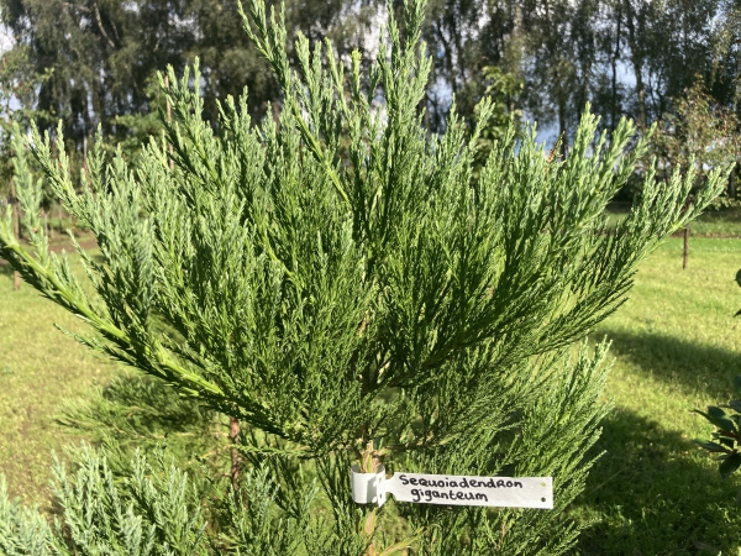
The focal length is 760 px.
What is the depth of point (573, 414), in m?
0.524
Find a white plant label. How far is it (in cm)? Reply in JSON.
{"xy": [451, 488], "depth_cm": 49.7}
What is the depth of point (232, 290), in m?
0.458
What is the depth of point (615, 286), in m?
0.491
